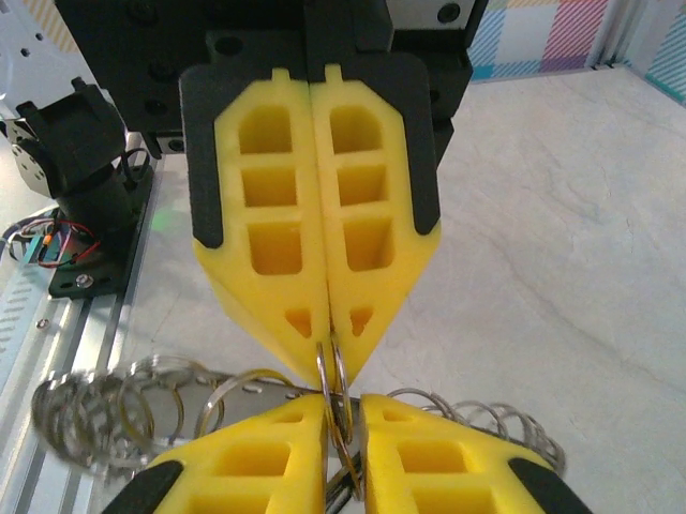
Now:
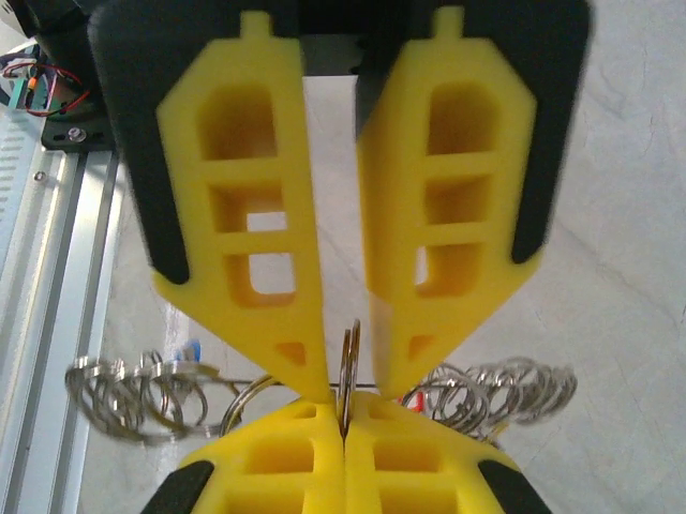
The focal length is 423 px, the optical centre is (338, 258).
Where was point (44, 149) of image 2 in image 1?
[50, 297]
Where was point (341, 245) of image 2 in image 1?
hidden
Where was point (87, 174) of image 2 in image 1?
[90, 318]
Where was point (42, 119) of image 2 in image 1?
[52, 270]
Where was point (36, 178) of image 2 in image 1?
[39, 325]
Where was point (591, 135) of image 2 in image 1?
[576, 240]
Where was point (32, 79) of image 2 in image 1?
[48, 236]
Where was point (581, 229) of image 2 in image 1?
[593, 327]
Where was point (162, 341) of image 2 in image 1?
hidden
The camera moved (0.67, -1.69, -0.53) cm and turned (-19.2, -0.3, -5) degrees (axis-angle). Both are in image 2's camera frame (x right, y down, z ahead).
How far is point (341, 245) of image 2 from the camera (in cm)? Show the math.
In image 1: hidden, so can't triangulate
Estimated depth ≈ 34.6 cm
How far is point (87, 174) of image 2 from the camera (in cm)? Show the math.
In image 1: (90, 318)
Lens distortion: small
With the camera's turn undone = (90, 318) rotated by (19.2, 0.3, 5) degrees = (91, 153)
Shift in y = 153 − 174 = -21 px
Pixels from centre = 153 − 258 = -105 px
Depth = (focal length × move down − pixels from centre × move ahead) ÷ shift = (423 × (-1.69) − (-105) × (-0.53)) ÷ (-21) = (-714.87 − 55.65) ÷ (-21) = -770.52 ÷ (-21) = 36.7 cm
